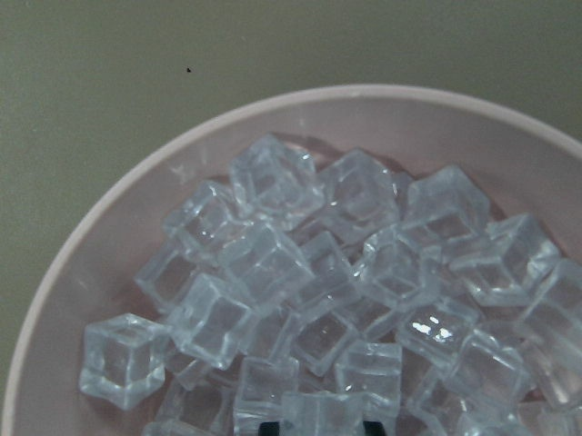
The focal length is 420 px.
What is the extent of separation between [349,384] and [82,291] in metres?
0.096

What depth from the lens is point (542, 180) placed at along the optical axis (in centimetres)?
12.5

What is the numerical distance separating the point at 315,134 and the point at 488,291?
3.15 inches

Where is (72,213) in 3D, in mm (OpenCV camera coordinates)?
(-119, -4, 229)

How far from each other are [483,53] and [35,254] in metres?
0.256

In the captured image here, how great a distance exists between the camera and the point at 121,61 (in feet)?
0.758

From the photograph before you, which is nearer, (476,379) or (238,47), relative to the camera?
(476,379)

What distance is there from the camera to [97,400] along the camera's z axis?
0.146 metres

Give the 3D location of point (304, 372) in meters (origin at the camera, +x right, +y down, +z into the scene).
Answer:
(0.005, 0.055, 0.154)

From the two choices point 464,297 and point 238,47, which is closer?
point 464,297

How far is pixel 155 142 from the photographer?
22.6 cm

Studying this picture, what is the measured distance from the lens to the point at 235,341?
5.96 inches

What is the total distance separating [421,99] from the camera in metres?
0.112

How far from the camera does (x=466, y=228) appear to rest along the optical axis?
14.6 centimetres

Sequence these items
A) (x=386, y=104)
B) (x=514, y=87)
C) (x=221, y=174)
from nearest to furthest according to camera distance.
(x=386, y=104)
(x=221, y=174)
(x=514, y=87)

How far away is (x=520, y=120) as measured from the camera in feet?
0.358

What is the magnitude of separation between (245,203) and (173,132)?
0.101 m

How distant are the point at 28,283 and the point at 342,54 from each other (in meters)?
0.207

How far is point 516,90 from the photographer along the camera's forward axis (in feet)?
0.676

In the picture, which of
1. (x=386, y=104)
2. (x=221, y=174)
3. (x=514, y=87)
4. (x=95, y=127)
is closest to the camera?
(x=386, y=104)

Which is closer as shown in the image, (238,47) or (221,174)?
(221,174)

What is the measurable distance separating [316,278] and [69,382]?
8.8cm

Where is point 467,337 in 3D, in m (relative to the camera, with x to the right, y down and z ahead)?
(0.063, 0.042, 0.150)
